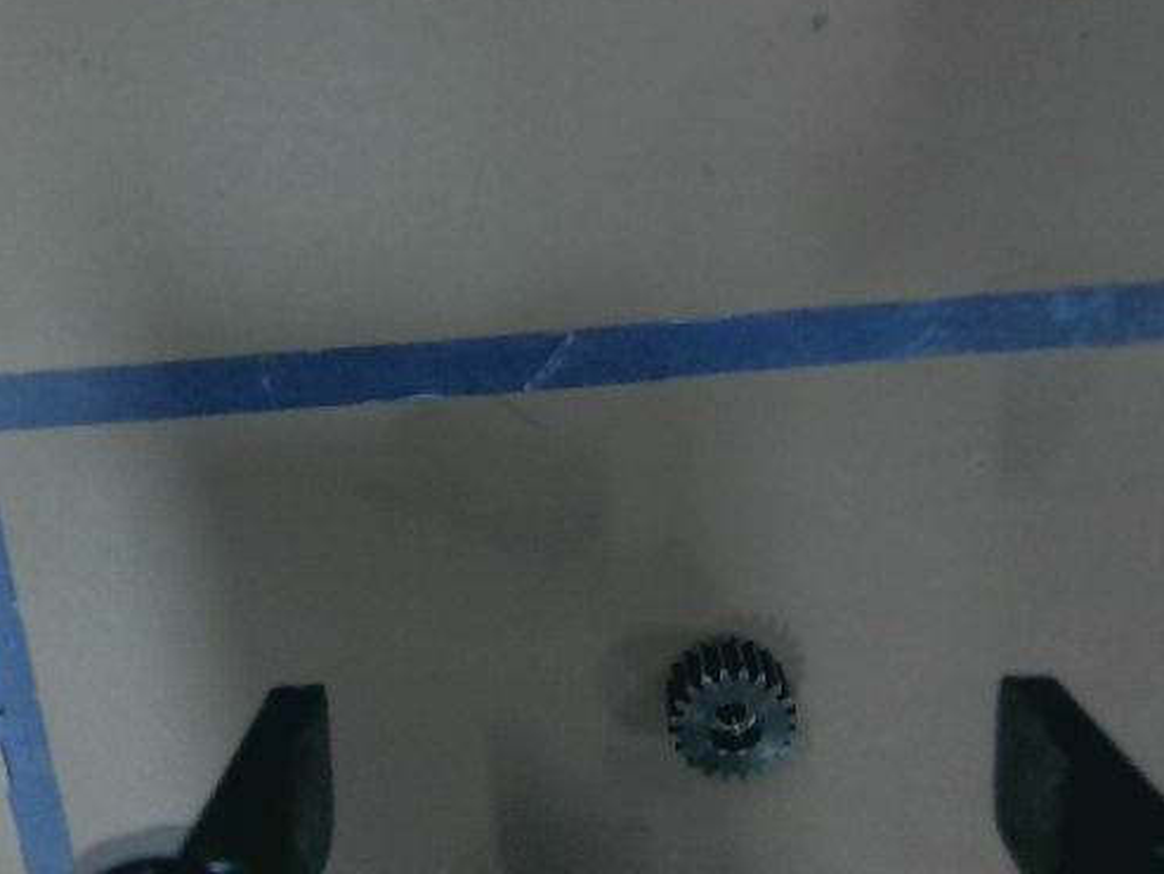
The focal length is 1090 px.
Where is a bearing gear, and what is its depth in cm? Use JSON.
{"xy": [730, 690], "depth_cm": 18.6}
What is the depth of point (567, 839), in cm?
20.3
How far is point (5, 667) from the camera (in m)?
0.20
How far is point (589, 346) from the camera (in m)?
0.18
